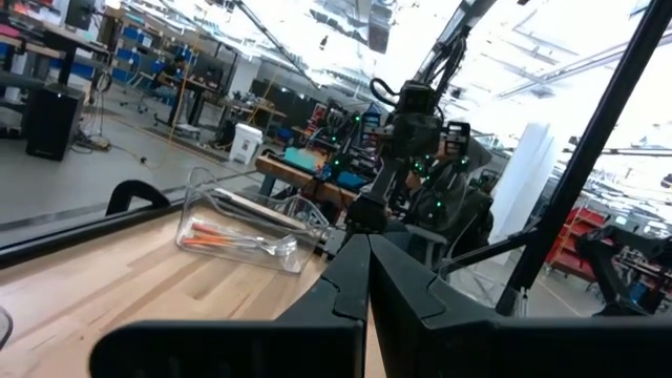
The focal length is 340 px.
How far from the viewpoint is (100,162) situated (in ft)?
10.954

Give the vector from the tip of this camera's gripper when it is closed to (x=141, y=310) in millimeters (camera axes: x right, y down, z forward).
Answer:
(-234, 116, 273)

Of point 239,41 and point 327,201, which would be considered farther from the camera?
point 239,41

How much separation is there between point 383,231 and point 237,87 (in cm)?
542.2

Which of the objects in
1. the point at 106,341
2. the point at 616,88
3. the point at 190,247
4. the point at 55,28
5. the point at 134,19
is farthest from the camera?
the point at 134,19

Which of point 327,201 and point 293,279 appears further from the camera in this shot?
point 327,201

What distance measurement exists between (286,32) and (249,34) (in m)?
0.584

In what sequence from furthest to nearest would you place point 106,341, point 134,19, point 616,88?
point 134,19 → point 616,88 → point 106,341

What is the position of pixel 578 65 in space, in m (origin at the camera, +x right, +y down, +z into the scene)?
(2.729, -1.436, 3.825)

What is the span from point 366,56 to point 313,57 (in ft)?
2.711

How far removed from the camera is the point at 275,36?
5250 millimetres

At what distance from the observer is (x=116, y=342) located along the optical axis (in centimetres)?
3.5

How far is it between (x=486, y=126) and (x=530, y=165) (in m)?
0.873

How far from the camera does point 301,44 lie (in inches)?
206.45

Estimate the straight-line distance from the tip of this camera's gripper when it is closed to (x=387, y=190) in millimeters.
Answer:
634

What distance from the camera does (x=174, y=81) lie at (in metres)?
5.305

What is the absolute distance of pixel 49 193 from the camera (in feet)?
7.856

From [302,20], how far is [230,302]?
5.463 metres

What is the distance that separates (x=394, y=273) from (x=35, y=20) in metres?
4.716

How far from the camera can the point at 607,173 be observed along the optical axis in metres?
4.601

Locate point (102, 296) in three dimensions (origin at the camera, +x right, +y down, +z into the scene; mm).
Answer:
(-266, 118, 380)

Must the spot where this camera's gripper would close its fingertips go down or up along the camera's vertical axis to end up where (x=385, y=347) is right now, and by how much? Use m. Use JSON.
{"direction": "down", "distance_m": 0.019}

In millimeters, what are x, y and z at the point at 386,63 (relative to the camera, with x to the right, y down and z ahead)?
(738, -1943, 5139)

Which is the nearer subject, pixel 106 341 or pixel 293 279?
pixel 106 341

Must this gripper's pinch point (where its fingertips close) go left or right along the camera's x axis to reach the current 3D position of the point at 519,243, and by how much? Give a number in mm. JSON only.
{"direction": "right", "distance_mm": 375}

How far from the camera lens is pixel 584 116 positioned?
4.638m

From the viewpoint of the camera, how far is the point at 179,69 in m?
5.311
